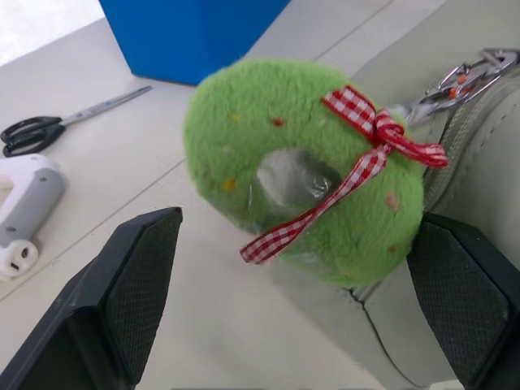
distance from the red checked ribbon at x=383, y=132 to the green plush keychain at x=307, y=166 is roughly 0.8 inches
The breadth of the green plush keychain is about 2.6 inches.
